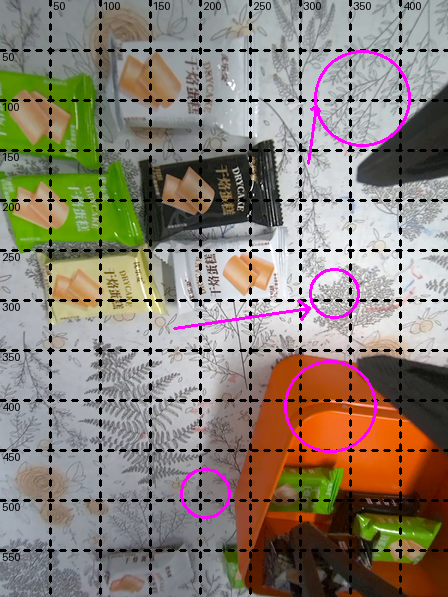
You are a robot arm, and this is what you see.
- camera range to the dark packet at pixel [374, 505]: 26.8 centimeters
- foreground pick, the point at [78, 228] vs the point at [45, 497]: the point at [78, 228]
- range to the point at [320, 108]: 16.5 centimeters
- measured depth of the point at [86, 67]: 15.2 centimeters
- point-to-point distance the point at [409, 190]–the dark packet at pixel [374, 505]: 27.9 centimeters
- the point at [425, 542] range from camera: 26.1 centimeters
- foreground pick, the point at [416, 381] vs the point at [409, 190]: the point at [416, 381]
